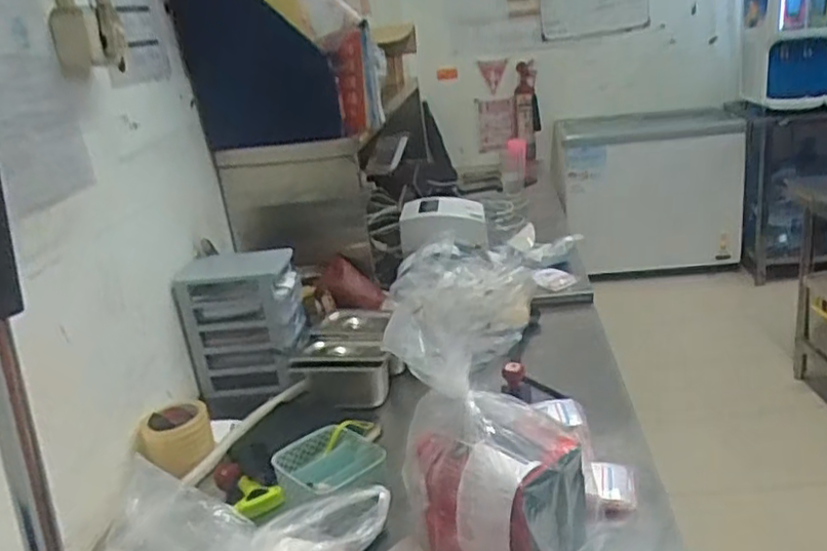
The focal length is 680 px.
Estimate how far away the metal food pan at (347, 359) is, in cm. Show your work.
Opposite edges: (289, 368), (404, 368)
Real size ≈ 21.5 cm
Apparent size = 404 - 289 = 115 px
Distance from the camera = focal length · real size / apparent size = 680 · 21.5 / 115 = 127.1 cm
